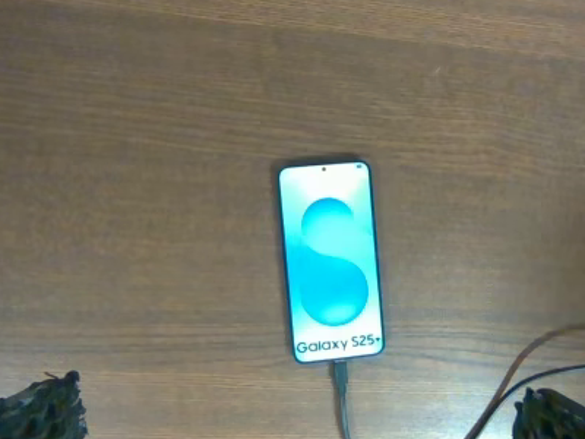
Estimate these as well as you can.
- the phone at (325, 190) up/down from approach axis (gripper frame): Down: 6 centimeters
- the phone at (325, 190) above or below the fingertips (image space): Above
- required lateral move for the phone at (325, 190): Right
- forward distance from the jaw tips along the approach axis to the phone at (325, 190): 29 centimeters
